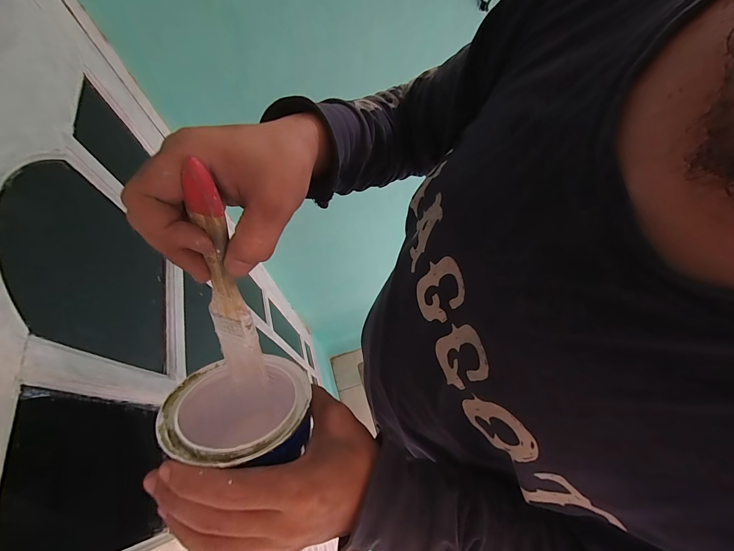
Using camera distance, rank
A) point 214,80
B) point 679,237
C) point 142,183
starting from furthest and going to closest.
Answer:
1. point 214,80
2. point 142,183
3. point 679,237

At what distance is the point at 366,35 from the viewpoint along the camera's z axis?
507 mm

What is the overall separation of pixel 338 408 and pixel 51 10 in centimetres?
51.2

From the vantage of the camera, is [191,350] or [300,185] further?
[191,350]

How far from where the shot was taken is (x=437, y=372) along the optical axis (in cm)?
24.5

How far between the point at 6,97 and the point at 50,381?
0.766ft

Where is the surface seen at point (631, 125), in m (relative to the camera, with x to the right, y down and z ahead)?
(0.118, -0.067, 0.141)

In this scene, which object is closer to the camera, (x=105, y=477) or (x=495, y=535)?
(x=495, y=535)

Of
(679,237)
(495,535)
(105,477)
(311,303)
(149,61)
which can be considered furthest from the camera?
(311,303)

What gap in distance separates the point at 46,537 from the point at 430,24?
782mm

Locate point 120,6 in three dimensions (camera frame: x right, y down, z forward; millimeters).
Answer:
(-301, -327, 385)

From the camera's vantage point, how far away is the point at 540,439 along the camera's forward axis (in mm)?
167

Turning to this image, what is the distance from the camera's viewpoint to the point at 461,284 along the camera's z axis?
0.216 meters

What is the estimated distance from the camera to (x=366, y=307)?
1432 mm

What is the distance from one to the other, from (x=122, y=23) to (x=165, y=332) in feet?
1.306

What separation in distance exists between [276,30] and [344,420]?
0.523 m

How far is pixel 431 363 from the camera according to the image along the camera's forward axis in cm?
25.2

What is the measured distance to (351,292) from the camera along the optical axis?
1.308 meters

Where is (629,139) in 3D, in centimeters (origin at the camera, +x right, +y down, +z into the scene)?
(11.6, -6.0, 14.0)

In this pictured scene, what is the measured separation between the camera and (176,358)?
1.257 ft

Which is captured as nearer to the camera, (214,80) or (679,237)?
(679,237)

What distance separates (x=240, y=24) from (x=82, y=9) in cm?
18.3

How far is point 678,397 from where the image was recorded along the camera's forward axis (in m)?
0.123
